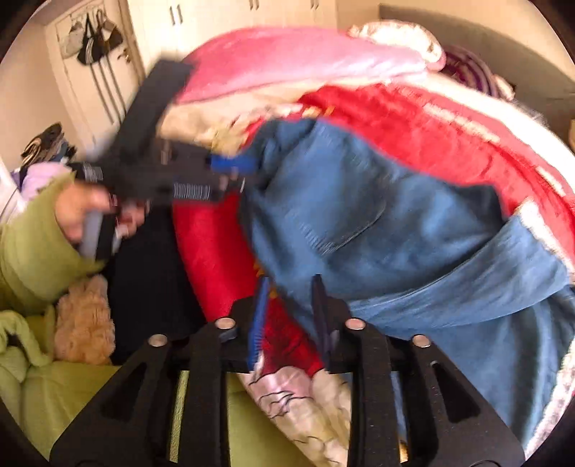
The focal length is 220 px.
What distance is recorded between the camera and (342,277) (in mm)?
157

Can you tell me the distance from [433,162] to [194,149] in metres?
0.289

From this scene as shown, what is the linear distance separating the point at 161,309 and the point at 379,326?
0.182 m

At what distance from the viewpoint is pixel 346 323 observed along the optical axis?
0.076m

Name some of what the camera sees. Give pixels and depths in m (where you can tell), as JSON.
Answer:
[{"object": "wardrobe", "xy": [206, 21]}, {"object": "pants", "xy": [395, 223], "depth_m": 0.161}]

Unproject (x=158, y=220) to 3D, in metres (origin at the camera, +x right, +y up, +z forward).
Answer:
(-0.145, 0.009, 0.220)

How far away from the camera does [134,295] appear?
177 mm

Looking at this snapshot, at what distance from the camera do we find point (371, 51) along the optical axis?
573 mm

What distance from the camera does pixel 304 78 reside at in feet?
1.938

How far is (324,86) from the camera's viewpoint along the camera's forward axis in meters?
0.405

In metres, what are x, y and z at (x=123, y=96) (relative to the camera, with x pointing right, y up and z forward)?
(-1.786, 1.451, 1.581)

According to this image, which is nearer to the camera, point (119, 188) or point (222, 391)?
point (222, 391)

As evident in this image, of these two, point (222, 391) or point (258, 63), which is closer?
point (222, 391)

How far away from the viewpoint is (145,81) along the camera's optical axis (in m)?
0.094

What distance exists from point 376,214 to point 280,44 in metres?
0.715

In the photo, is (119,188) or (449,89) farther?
(449,89)

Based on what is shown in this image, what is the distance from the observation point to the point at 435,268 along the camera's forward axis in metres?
0.138

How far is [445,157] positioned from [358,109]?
0.589 feet
